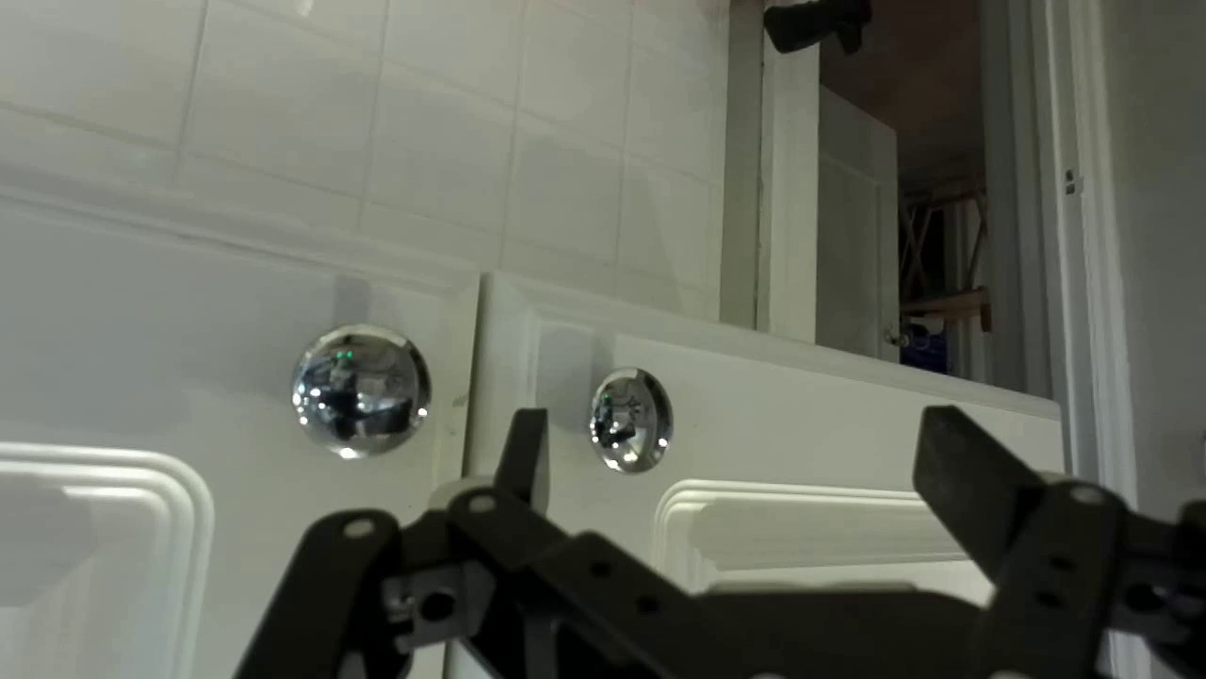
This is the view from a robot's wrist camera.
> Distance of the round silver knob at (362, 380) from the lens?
Looks like 0.159 metres.
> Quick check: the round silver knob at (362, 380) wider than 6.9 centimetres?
No
